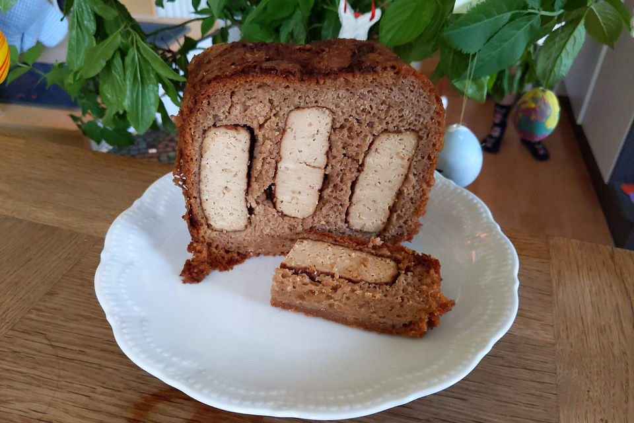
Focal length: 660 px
the hanging easter egg ornament seen at (460, 155) distance from viewpoint = 51.8 cm
the painted colorful egg ornament seen at (536, 114) camera distance = 72.8 cm
the painted colorful egg ornament seen at (536, 114) width estimate = 5.0 cm
